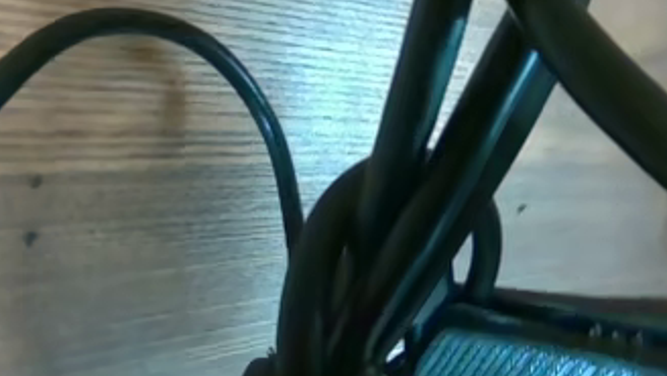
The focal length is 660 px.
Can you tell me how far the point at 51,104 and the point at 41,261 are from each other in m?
0.041

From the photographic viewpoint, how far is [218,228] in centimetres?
19.8

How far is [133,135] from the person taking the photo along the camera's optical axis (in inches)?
6.72

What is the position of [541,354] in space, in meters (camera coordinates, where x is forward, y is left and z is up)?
(0.125, -0.039, -0.031)

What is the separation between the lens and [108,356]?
188mm

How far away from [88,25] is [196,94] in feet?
0.115

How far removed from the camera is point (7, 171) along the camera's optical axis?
0.503 feet

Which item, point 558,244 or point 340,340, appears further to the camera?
point 558,244

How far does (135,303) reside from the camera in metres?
0.188

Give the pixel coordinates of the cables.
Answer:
[417, 116]

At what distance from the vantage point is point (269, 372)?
8.8 centimetres

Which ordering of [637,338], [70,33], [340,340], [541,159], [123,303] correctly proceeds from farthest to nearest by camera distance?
[541,159]
[123,303]
[70,33]
[637,338]
[340,340]

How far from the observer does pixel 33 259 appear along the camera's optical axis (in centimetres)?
16.4

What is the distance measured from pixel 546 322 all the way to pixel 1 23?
13.2cm

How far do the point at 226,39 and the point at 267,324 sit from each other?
0.098 meters

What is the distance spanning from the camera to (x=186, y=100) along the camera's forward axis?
0.177 m

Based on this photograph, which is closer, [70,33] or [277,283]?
[70,33]

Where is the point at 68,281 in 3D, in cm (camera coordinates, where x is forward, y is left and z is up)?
(17.3, 7.0, -2.5)
